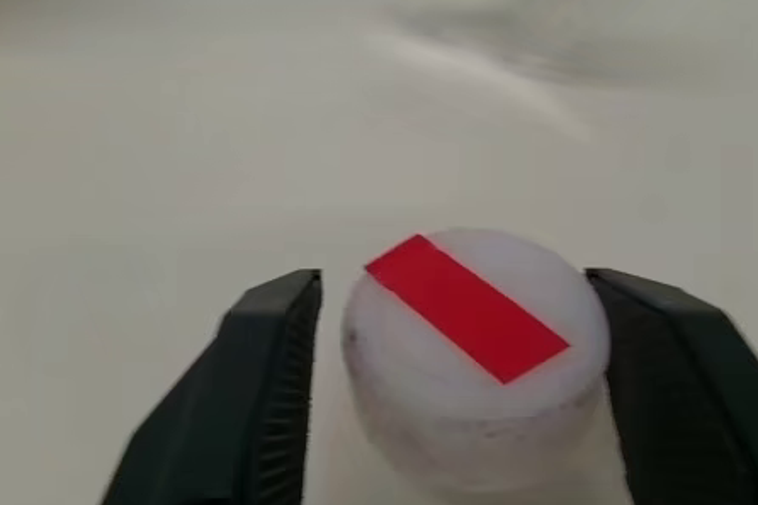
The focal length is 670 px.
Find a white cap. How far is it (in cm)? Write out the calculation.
Position in the image: (476, 329)
Endpoints: (344, 351), (609, 351)
Span in the image = 609 - 344 = 265 px
Physical span: about 3.4 cm
Depth = focal length * physical span / span in the image = 670 * 3.4 / 265 = 8.6 cm
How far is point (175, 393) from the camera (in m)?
0.069
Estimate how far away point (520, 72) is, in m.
0.189
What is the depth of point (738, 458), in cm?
6.3
